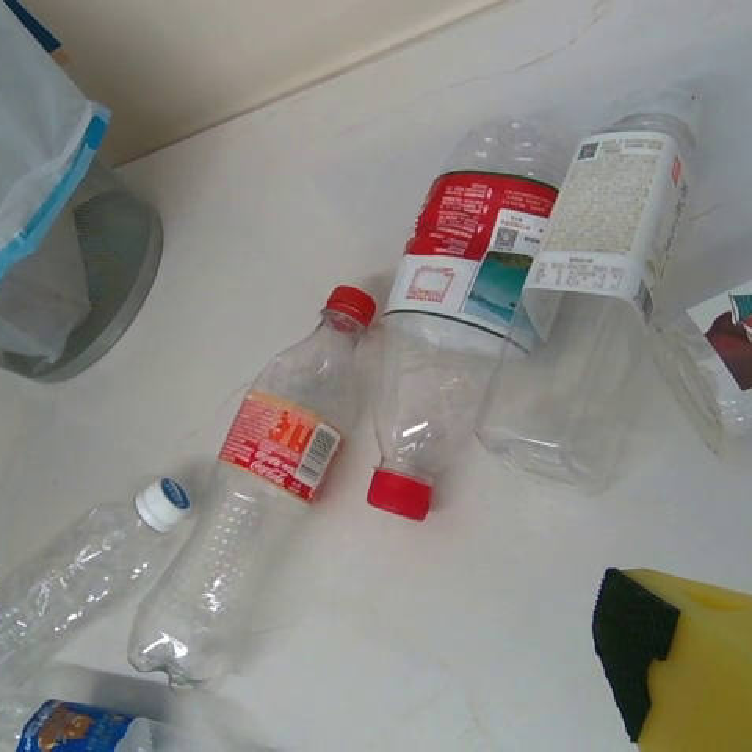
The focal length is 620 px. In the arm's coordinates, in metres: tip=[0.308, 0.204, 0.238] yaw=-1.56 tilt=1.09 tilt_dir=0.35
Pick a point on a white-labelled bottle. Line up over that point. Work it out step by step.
White-labelled bottle: pixel (588, 282)
Going straight down, the gripper lands at: (584, 682)
Gap right in the picture ≈ 0.047 m
Gap up in the picture ≈ 0.144 m
Picture right, in the arm's axes = (cos(yaw), sin(yaw)) = (cos(-1.56), sin(-1.56)) = (0.011, -1.000)
Picture up, in the arm's axes = (-sin(yaw), cos(yaw)) = (1.000, 0.011)
Move = gap right * picture right + gap up * picture up = 0.047 * (0.011, -1.000) + 0.144 * (1.000, 0.011) = (0.145, -0.045) m
Goal = tip + move = (0.308, 0.204) + (0.145, -0.045) = (0.453, 0.159) m
Length of the move = sqrt(0.145^2 + (-0.045)^2) = 0.152 m
Already lined up (within 0.02 m)? 0.152 >= 0.02, so no
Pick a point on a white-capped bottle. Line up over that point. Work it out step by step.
White-capped bottle: pixel (86, 564)
Going straight down, the gripper lands at: (584, 682)
Gap right in the picture ≈ -0.278 m
Gap up in the picture ≈ 0.074 m
Picture right, in the arm's axes = (cos(yaw), sin(yaw)) = (cos(-1.56), sin(-1.56)) = (0.011, -1.000)
Picture up, in the arm's axes = (-sin(yaw), cos(yaw)) = (1.000, 0.011)
Move = gap right * picture right + gap up * picture up = -0.278 * (0.011, -1.000) + 0.074 * (1.000, 0.011) = (0.071, 0.279) m
Goal = tip + move = (0.308, 0.204) + (0.071, 0.279) = (0.379, 0.483) m
Length of the move = sqrt(0.071^2 + 0.279^2) = 0.288 m
Already lined up (within 0.02 m)? 0.288 >= 0.02, so no
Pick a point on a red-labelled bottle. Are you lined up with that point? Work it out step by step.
Red-labelled bottle: pixel (455, 314)
Going straight down, the gripper lands at: (584, 682)
Gap right in the picture ≈ -0.016 m
Gap up in the picture ≈ 0.165 m
Picture right, in the arm's axes = (cos(yaw), sin(yaw)) = (cos(-1.56), sin(-1.56)) = (0.011, -1.000)
Picture up, in the arm's axes = (-sin(yaw), cos(yaw)) = (1.000, 0.011)
Move = gap right * picture right + gap up * picture up = -0.016 * (0.011, -1.000) + 0.165 * (1.000, 0.011) = (0.165, 0.018) m
Goal = tip + move = (0.308, 0.204) + (0.165, 0.018) = (0.473, 0.222) m
Length of the move = sqrt(0.165^2 + 0.018^2) = 0.166 m
Lined up (within 0.02 m)? 0.166 >= 0.02, so no
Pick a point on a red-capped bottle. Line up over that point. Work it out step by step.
Red-capped bottle: pixel (259, 470)
Going straight down, the gripper lands at: (584, 682)
Gap right in the picture ≈ -0.130 m
Gap up in the picture ≈ 0.102 m
Picture right, in the arm's axes = (cos(yaw), sin(yaw)) = (cos(-1.56), sin(-1.56)) = (0.011, -1.000)
Picture up, in the arm's axes = (-sin(yaw), cos(yaw)) = (1.000, 0.011)
Move = gap right * picture right + gap up * picture up = -0.130 * (0.011, -1.000) + 0.102 * (1.000, 0.011) = (0.101, 0.131) m
Goal = tip + move = (0.308, 0.204) + (0.101, 0.131) = (0.409, 0.335) m
Length of the move = sqrt(0.101^2 + 0.131^2) = 0.165 m
Already lined up (within 0.02 m)? 0.165 >= 0.02, so no
